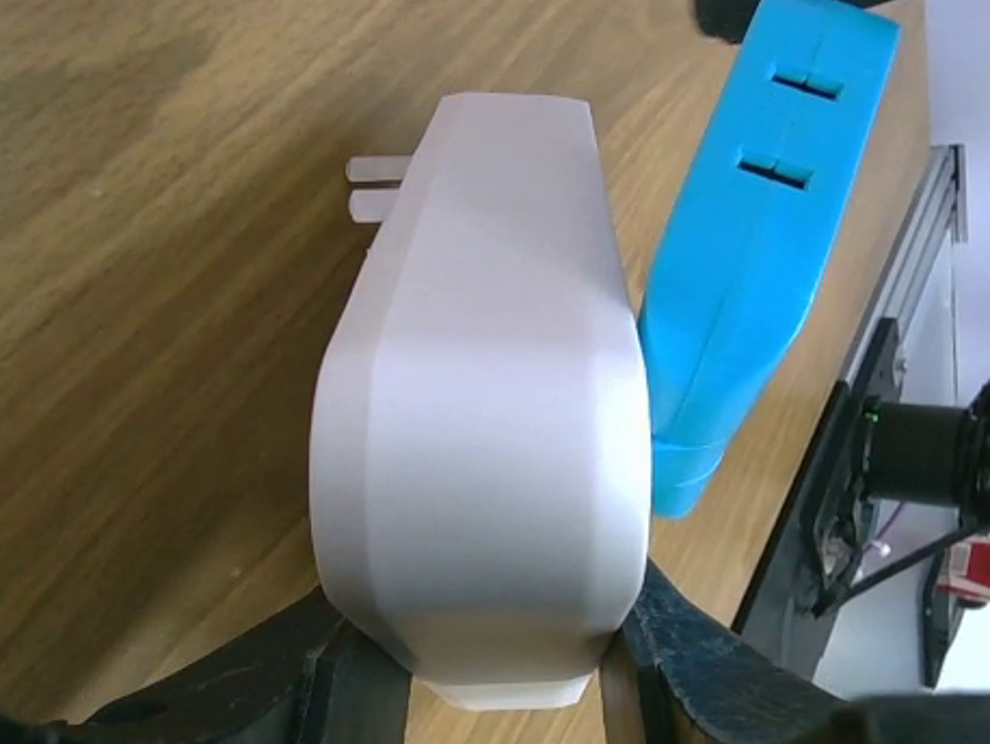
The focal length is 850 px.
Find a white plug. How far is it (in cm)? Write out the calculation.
Pixel: (478, 459)
Opposite edges: (316, 401), (647, 401)
Apparent size = 647 − 316 = 331 px
Real size ≈ 3.4 cm
Depth = focal length × real size / apparent size = 850 × 3.4 / 331 = 8.7 cm
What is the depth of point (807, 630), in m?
0.498
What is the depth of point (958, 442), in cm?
49.0
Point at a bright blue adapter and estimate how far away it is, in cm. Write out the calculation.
Pixel: (753, 228)
Opposite edges: (667, 230), (818, 282)
Apparent size = √((818 − 667)² + (282 − 230)²) = 160 px
Real size ≈ 1.6 cm
Depth = focal length × real size / apparent size = 850 × 1.6 / 160 = 8.5 cm
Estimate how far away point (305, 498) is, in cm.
17.6
